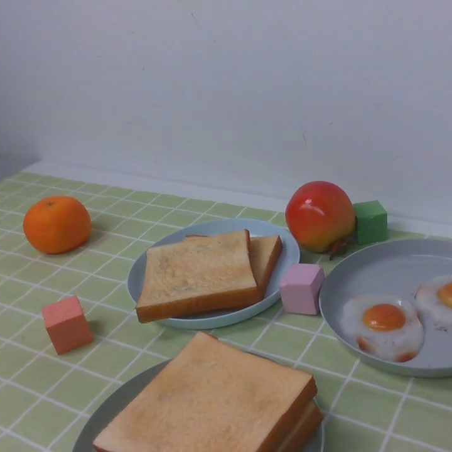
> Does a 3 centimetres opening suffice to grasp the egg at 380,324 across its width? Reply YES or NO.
NO
